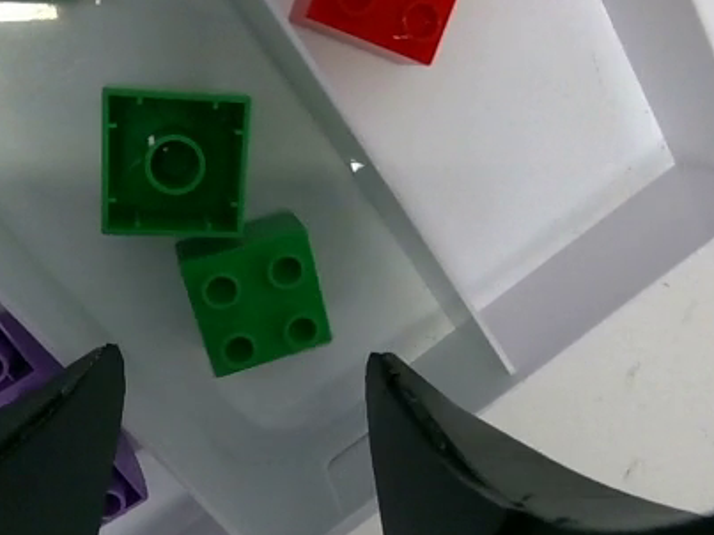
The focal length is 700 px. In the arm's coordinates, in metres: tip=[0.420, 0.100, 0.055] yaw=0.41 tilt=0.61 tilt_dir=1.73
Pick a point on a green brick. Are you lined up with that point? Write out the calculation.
Green brick: at (256, 293)
Going straight down, the gripper lands at: (232, 329)
Gap right in the picture ≈ 0.005 m
Gap up in the picture ≈ 0.010 m
Picture right, in the arm's axes = (cos(yaw), sin(yaw)) = (cos(0.41), sin(0.41)) = (0.917, 0.399)
Picture up, in the arm's axes = (-sin(yaw), cos(yaw)) = (-0.399, 0.917)
Move = gap right × picture right + gap up × picture up = 0.005 × (0.917, 0.399) + 0.010 × (-0.399, 0.917) = (0.001, 0.011) m
Target = tip + move = (0.420, 0.100) + (0.001, 0.011) = (0.421, 0.111) m
Length of the move = √(0.001² + 0.011²) = 0.011 m
Lined up (within 0.02 m)? 0.011 < 0.02, so yes
